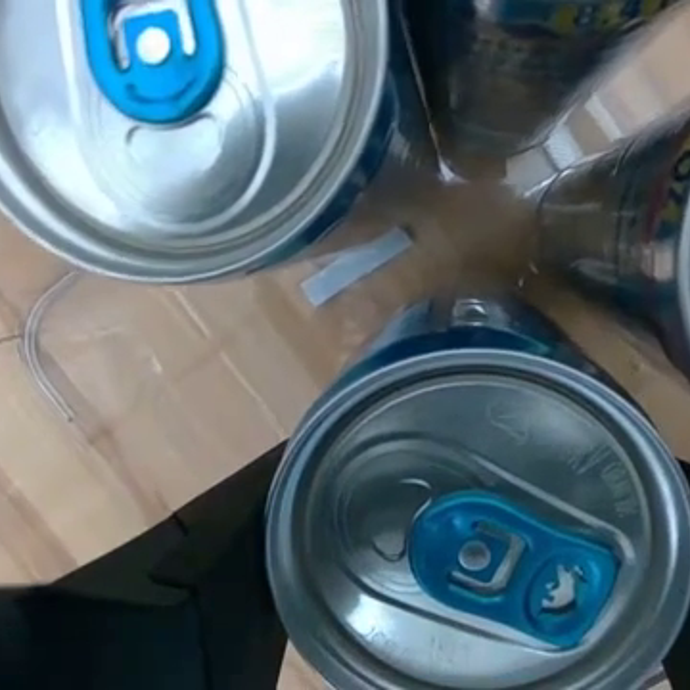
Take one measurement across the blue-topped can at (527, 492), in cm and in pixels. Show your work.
Physical size ~ 5.0 cm
Opposite edges: (273, 492), (687, 492)
Apparent size = 687 - 273 = 414 px
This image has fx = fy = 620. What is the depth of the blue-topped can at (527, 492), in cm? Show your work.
Distance = focal length * physical size / apparent size = 620 * 5.0 / 414 = 7.5 cm
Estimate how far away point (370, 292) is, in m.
0.20
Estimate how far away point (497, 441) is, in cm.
7.3
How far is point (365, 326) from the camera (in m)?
0.21
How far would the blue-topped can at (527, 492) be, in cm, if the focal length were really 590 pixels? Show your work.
Distance = focal length * physical size / apparent size = 590 * 5.0 / 414 = 7.1 cm
